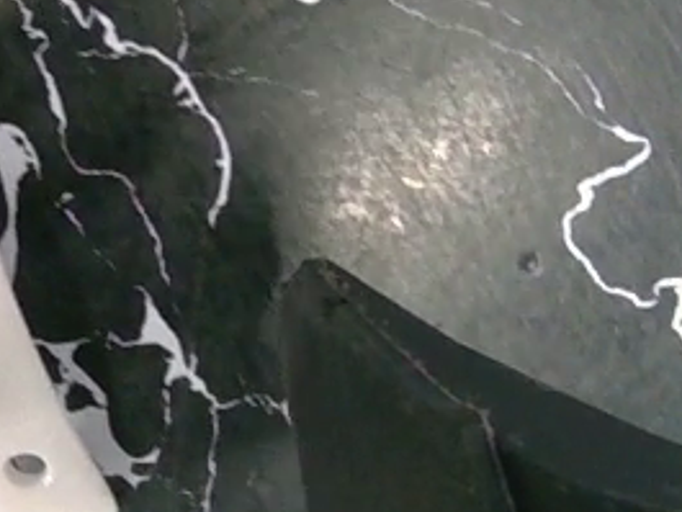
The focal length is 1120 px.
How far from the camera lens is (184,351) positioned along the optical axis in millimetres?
165

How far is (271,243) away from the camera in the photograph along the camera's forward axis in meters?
0.164

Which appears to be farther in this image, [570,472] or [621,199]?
[621,199]

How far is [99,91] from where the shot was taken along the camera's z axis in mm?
150

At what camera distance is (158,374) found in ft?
0.543

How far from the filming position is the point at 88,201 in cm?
15.4

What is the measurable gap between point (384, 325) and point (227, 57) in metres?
0.052

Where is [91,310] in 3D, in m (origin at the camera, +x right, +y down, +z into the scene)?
(-0.036, 0.008, 0.160)

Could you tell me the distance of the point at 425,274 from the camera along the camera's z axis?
0.169 meters

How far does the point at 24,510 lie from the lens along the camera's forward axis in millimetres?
164

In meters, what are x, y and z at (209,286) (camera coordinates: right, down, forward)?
(-0.019, 0.005, 0.163)

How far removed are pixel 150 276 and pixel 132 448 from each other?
0.028 meters

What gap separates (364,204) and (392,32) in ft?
0.081

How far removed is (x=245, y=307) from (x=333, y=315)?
1.71 inches

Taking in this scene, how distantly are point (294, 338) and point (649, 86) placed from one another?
0.064m

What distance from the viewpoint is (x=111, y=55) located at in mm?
148

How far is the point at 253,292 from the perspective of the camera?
0.539ft

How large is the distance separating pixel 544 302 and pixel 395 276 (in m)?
0.022

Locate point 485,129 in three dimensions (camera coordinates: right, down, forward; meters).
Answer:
(0.019, -0.018, 0.164)
